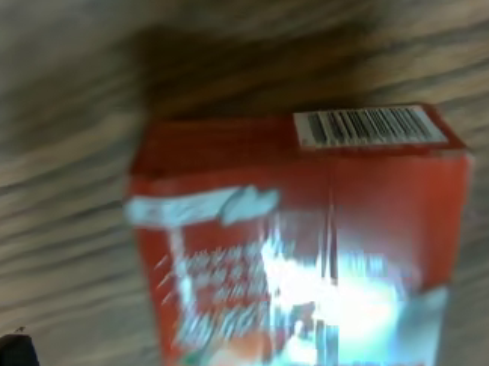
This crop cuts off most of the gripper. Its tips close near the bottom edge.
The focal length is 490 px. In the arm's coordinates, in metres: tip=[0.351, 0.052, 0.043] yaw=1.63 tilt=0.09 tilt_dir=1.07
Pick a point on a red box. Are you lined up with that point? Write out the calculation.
Red box: at (295, 208)
Going straight down, the gripper lands at: (257, 309)
Gap right in the picture ≈ 0.007 m
Gap up in the picture ≈ 0.025 m
Picture right, in the arm's axes = (cos(yaw), sin(yaw)) = (cos(1.63), sin(1.63)) = (-0.059, 0.998)
Picture up, in the arm's axes = (-sin(yaw), cos(yaw)) = (-0.998, -0.059)
Move = gap right × picture right + gap up × picture up = 0.007 × (-0.059, 0.998) + 0.025 × (-0.998, -0.059) = (-0.025, 0.006) m
New position = tip + move = (0.351, 0.052) + (-0.025, 0.006) = (0.326, 0.058) m
Length of the move = √((-0.025)² + 0.006²) = 0.026 m
Lined up (within 0.02 m)? 0.026 ≥ 0.02, so no
